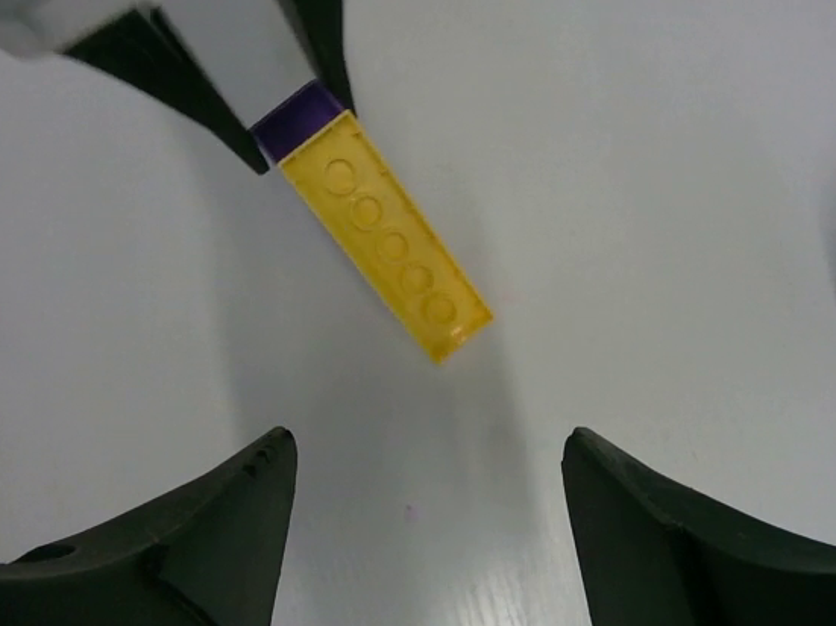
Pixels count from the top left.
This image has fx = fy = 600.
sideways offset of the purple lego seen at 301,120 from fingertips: Left by 1.8 in.
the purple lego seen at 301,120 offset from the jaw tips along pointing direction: 5.0 in.
